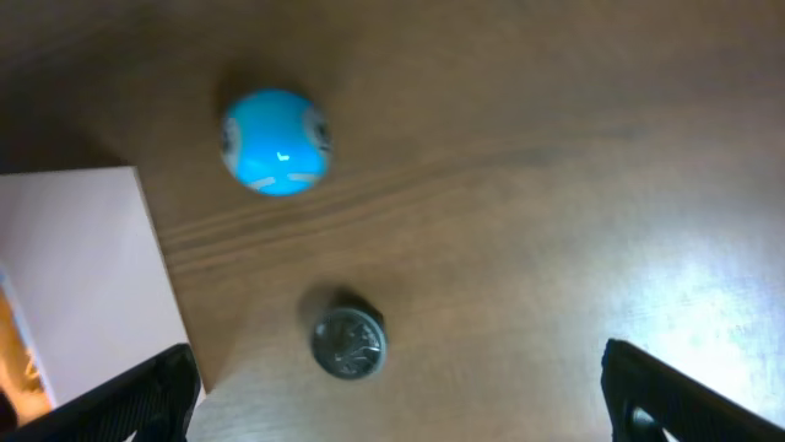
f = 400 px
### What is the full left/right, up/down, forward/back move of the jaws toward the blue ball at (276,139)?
Left 0.060m, up 0.023m, forward 0.135m

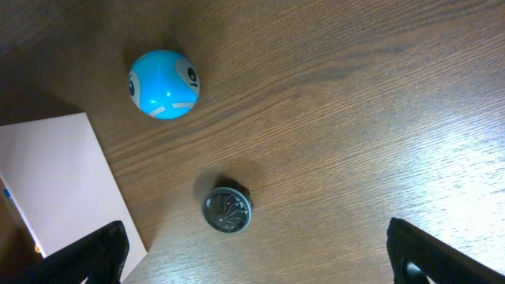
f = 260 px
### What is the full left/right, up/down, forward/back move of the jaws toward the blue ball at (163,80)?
Left 0.070m, up 0.031m, forward 0.134m

